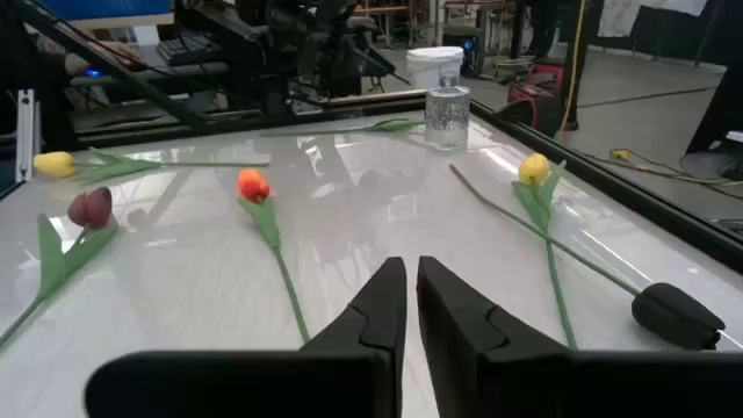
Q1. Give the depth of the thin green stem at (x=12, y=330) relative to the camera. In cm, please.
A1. ~28.7 centimeters

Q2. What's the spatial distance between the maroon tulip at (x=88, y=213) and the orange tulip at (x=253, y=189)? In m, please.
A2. ~0.175 meters

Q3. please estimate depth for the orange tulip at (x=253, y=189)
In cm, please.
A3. ~44.6 centimeters

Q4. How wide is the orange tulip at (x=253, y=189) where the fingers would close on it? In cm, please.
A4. ~3.9 centimeters

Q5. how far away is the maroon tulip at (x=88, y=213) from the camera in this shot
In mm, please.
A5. ~405 millimeters

